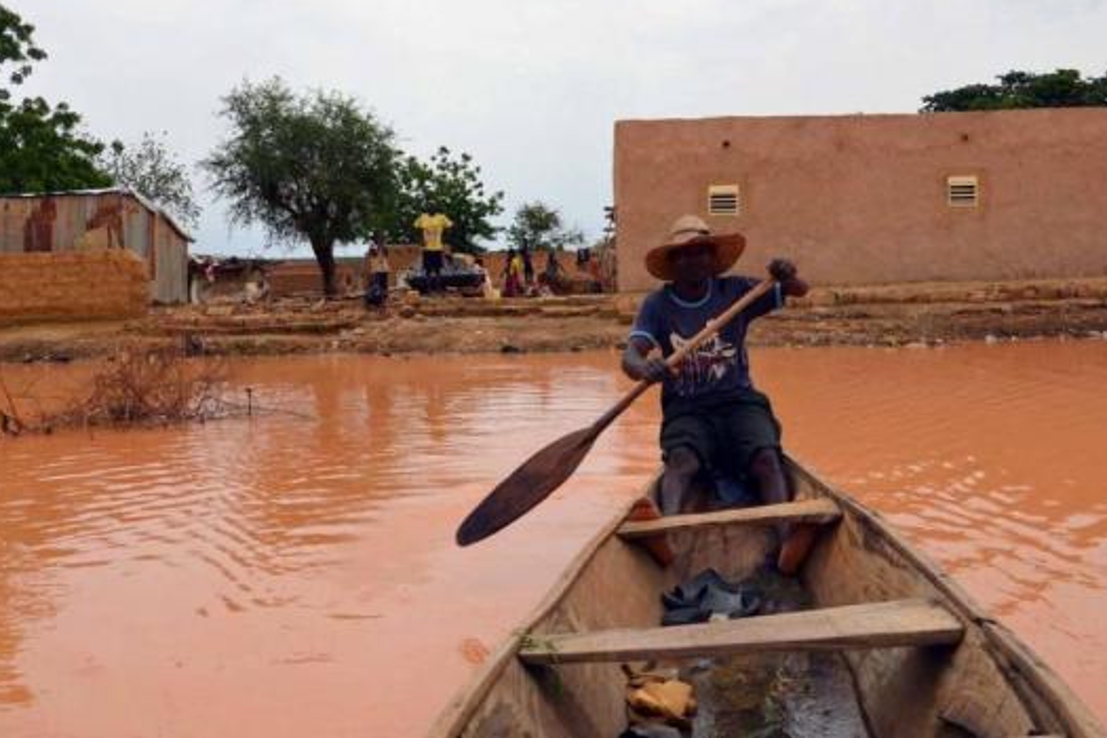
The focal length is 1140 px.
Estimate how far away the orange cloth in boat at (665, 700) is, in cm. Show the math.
Edges: (626, 700), (696, 700)
Actual size ≈ 17.7 cm
Size in the image = 696 - 626 = 70 px
Distance from the camera = focal length · actual size / size in the image = 1140 · 17.7 / 70 = 288.3 cm
